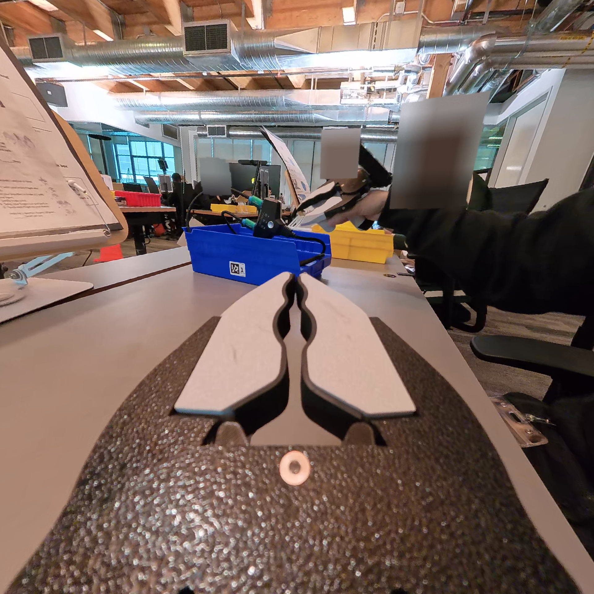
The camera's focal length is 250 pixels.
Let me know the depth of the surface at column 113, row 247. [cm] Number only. 309.8
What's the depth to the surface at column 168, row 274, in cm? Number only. 55.9
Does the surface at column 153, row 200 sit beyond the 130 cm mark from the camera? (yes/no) yes
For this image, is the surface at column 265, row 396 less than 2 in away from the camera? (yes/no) no
